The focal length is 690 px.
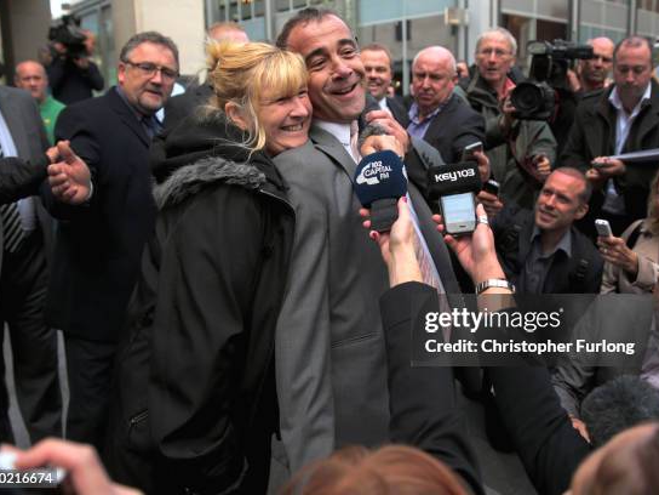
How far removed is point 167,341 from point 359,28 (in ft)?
43.6

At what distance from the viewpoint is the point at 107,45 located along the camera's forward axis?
40.4ft

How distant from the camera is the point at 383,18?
1373 cm

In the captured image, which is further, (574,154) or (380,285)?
(574,154)

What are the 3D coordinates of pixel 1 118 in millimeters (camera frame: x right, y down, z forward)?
(-1400, -551, 2968)

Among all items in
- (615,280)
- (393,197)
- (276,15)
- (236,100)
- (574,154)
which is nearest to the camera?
(393,197)

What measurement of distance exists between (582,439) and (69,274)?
2045mm

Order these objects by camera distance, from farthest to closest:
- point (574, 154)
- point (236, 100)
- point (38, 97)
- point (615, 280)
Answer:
point (38, 97) → point (574, 154) → point (615, 280) → point (236, 100)

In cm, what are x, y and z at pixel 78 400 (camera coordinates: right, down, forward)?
(-99, 61, 274)

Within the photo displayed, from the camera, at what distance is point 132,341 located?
5.43 ft

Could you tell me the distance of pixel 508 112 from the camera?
143 inches

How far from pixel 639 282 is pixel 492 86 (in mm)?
2162

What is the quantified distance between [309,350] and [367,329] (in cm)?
16

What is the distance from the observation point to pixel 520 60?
13.1m

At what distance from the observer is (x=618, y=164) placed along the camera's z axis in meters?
3.32

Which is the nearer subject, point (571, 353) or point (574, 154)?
point (571, 353)

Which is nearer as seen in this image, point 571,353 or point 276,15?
point 571,353

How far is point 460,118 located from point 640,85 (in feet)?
3.18

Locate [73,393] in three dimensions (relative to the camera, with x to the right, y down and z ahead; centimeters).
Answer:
(-102, 58, 275)

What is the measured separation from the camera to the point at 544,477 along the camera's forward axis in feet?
4.09

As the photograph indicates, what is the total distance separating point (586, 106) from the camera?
385 centimetres

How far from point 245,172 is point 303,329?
364 mm

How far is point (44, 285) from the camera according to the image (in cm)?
301
